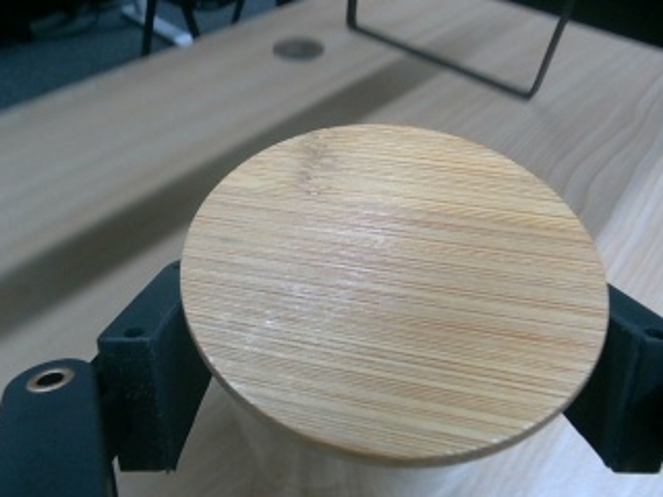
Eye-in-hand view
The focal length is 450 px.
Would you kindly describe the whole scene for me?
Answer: A round wooden lid on a pale container sits between the dark jaws of a gripper. Beneath it is a light wood-grain table with a round grey disc and a bent dark metal frame further back. Dark legs and a dark floor can be seen beyond the table's edge.
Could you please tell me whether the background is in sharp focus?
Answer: No, it's rather blurry.
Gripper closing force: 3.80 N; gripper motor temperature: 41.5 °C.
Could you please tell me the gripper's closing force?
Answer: The gripper's closing force is 3.80 N.
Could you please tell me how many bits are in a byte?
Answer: Eight bits.
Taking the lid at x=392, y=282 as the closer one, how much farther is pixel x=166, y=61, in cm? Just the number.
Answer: 35.4
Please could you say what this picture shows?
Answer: It shows a close view of a round, light wooden lid on a container between two dark gripper jaws, above a wood-grain table.
